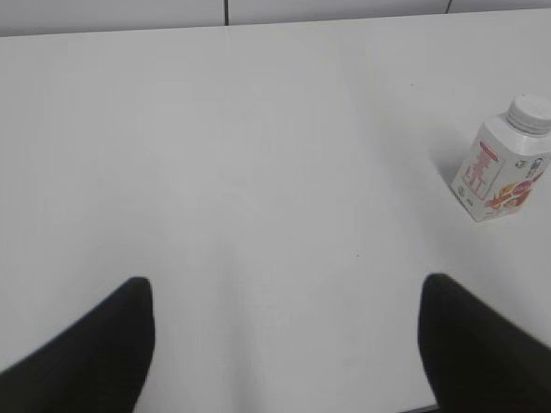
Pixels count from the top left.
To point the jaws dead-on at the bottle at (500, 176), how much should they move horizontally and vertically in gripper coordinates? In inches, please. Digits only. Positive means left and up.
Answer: -7.6, -2.8
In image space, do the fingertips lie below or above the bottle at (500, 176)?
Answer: below
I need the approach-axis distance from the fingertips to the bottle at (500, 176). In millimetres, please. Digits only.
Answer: 281
